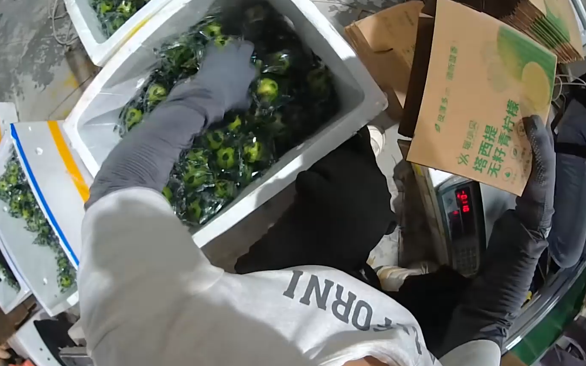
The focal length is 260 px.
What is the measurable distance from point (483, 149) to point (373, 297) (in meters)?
0.205

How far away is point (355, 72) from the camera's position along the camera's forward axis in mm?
377

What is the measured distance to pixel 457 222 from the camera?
0.584m

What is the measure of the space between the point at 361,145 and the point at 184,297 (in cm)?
33.4

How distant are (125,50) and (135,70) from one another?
73 millimetres

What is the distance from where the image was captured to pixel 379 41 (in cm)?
51.7

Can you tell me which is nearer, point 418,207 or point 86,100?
point 86,100

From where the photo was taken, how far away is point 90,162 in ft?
1.271

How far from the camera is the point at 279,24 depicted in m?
0.449

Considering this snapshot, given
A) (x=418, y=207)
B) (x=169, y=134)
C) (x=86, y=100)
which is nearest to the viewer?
(x=169, y=134)

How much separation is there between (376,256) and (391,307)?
513 mm

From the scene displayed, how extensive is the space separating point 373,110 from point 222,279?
33.0cm

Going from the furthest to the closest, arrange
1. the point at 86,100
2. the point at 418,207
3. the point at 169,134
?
the point at 418,207 → the point at 86,100 → the point at 169,134

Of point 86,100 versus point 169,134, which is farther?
point 86,100

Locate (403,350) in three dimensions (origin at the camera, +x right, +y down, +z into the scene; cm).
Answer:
(9.9, 14.4, 17.9)

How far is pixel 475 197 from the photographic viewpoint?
54.0cm

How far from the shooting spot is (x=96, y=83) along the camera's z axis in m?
0.338

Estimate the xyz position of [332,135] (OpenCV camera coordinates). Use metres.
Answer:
(0.062, -0.074, 0.401)

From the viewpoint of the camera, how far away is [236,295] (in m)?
0.196

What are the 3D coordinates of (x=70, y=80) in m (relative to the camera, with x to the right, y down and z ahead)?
(-0.749, -0.353, 0.599)

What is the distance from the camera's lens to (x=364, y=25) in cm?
50.6

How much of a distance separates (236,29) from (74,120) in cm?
37.2
